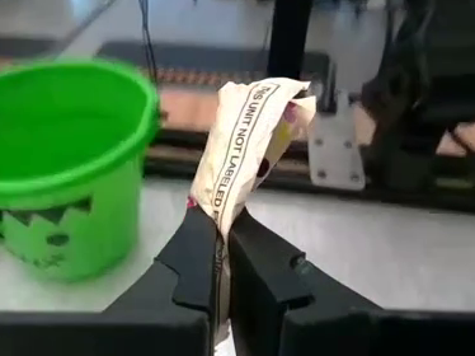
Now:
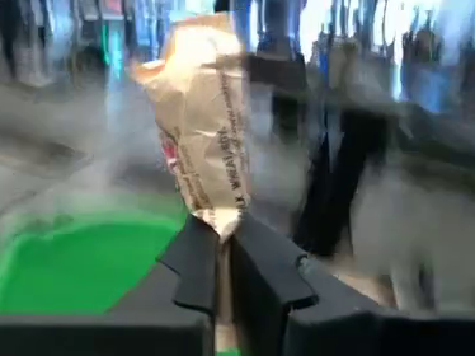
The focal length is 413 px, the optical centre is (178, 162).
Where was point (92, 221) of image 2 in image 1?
[5, 72]
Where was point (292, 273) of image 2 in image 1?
on the gripper
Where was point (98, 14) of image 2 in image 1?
out of view
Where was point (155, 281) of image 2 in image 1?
on the gripper
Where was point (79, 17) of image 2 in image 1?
out of view
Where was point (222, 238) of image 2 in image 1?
on the gripper
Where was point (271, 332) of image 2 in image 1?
on the gripper
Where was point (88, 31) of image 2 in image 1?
out of view
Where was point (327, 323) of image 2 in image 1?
on the gripper
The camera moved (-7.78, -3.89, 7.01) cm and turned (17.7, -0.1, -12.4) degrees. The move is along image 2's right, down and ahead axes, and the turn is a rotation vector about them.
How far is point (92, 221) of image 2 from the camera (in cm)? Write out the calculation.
Same point in image 1: (5, 72)
Lens distortion: small
Corrected for the turn = (5, 72) rotated by (-17.7, 0.1, 12.4) degrees = (20, 166)
Shift in x = 20 − 92 = -72 px
Pixels from centre = 20 − 178 = -158 px
Depth = (focal length × move right − pixels from centre × move ahead) / shift = (413 × (-7.78) − (-158) × 7.01) / (-72) = (-3213.14 − (-1107.58)) / (-72) = -2105.56 / (-72) = 29.2 cm
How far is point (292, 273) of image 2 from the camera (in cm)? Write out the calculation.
Same point in image 1: it moves with the camera, so can't triangulate
Depth by eye ≈ 6.9 cm
